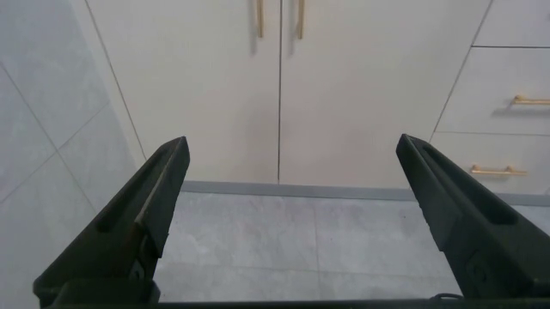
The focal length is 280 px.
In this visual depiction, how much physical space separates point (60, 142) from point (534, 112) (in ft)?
3.74

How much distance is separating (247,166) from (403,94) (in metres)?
0.48

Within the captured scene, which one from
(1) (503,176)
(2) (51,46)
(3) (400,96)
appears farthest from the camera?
(1) (503,176)

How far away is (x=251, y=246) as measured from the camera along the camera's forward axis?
889 mm

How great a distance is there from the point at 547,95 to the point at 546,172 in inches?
13.15

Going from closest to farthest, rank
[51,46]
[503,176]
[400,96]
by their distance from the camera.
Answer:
[51,46], [400,96], [503,176]

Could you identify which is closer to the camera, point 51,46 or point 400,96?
point 51,46

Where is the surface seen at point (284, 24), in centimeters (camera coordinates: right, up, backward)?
(1.9, 28.4, -59.3)

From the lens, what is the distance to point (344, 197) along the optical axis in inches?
40.31

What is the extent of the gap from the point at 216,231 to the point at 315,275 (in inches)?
13.61

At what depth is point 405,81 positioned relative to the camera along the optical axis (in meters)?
0.67

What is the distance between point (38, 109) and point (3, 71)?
84mm

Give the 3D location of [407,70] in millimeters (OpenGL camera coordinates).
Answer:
(310, 203, -652)

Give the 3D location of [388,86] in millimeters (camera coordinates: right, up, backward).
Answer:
(275, 174, -680)

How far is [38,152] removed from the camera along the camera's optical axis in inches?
20.46

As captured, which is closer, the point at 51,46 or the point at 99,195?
the point at 51,46

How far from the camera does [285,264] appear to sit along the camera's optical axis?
85.0 cm

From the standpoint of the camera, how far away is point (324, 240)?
90.5 cm

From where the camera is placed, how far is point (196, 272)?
32.51 inches

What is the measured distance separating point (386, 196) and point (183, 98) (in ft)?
2.52

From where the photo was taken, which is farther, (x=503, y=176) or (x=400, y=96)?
(x=503, y=176)

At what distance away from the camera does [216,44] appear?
627mm

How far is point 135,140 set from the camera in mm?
818
